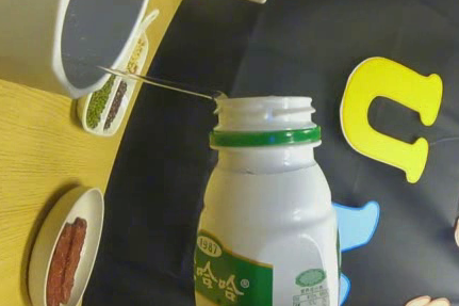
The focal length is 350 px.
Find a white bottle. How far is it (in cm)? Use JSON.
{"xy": [268, 219], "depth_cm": 10.2}
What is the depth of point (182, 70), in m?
0.77
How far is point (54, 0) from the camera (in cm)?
6.9
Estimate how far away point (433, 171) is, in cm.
96.0
